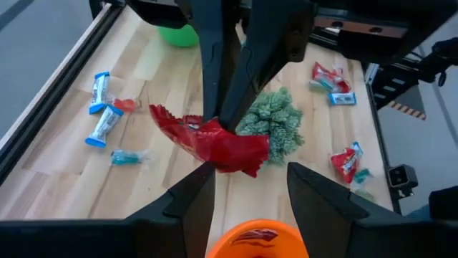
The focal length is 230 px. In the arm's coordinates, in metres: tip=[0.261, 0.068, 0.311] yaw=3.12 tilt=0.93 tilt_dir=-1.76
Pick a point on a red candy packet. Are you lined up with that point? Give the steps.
Red candy packet: pixel (237, 153)
Where the gripper would land if lowered vertically: (252, 171)
Offset right in the image ≈ -0.009 m
Offset up in the image ≈ 0.005 m
Image right, in the arm's axes = (cos(yaw), sin(yaw)) = (cos(3.12), sin(3.12)) = (-1.000, 0.022)
Image up, in the arm's axes = (-sin(yaw), cos(yaw)) = (-0.022, -1.000)
Move = offset right × image right + offset up × image up = -0.009 × (-1.000, 0.022) + 0.005 × (-0.022, -1.000) = (0.009, -0.005) m
New position = tip + move = (0.261, 0.068) + (0.009, -0.005) = (0.270, 0.063) m
Length of the move = √(0.009² + (-0.005)²) = 0.010 m
Lined up (within 0.02 m)? 0.010 < 0.02, so yes
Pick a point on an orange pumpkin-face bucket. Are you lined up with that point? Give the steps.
Orange pumpkin-face bucket: pixel (262, 239)
Where the gripper would land if lowered vertically: (252, 171)
Offset right in the image ≈ 0.089 m
Offset up in the image ≈ 0.002 m
Image right, in the arm's axes = (cos(yaw), sin(yaw)) = (cos(3.12), sin(3.12)) = (-1.000, 0.022)
Image up, in the arm's axes = (-sin(yaw), cos(yaw)) = (-0.022, -1.000)
Move = offset right × image right + offset up × image up = 0.089 × (-1.000, 0.022) + 0.002 × (-0.022, -1.000) = (-0.089, 0.000) m
New position = tip + move = (0.261, 0.068) + (-0.089, 0.000) = (0.172, 0.068) m
Length of the move = √((-0.089)² + 0.000²) = 0.089 m
Lined up (within 0.02 m)? 0.089 ≥ 0.02, so no
